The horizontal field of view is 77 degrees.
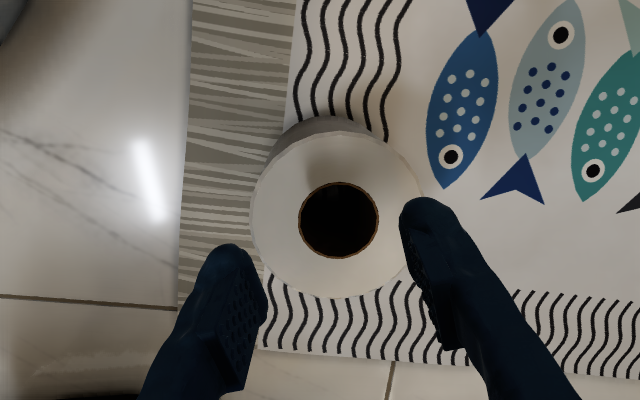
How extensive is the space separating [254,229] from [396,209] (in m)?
0.07

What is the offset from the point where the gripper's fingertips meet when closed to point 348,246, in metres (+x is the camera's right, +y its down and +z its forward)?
(0.012, 0.005, 0.088)

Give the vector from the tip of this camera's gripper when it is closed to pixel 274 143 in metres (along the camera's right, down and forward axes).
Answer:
(-0.036, -0.061, 0.156)

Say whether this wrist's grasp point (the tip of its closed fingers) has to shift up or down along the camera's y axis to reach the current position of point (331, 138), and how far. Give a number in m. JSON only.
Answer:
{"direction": "up", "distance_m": 0.050}

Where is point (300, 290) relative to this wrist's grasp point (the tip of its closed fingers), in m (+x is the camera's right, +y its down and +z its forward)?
(-0.014, 0.028, 0.083)

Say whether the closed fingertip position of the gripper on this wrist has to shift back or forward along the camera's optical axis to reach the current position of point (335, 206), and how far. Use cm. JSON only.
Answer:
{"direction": "forward", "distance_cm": 15.9}

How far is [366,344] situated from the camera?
0.34m

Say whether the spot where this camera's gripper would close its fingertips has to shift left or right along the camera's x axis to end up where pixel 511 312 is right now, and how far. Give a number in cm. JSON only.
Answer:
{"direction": "right", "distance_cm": 3.5}

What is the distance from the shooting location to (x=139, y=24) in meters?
0.27

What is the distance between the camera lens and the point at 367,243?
8.30 inches

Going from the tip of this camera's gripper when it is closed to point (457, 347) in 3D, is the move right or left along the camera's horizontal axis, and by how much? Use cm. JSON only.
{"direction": "right", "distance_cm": 3.1}

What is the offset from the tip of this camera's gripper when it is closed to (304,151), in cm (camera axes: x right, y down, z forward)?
(-1.1, -4.4, 6.1)

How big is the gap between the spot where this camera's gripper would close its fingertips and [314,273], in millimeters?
83

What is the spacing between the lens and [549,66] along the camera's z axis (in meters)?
0.28

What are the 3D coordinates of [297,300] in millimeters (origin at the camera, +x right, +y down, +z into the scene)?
(-18, 81, 327)

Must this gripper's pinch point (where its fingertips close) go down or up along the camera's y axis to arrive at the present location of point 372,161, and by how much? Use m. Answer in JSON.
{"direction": "up", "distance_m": 0.039}

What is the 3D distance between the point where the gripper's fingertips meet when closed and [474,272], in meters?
0.05

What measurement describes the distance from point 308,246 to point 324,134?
0.06m

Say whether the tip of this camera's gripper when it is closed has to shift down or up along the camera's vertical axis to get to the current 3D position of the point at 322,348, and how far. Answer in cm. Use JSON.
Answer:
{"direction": "down", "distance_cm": 10.4}
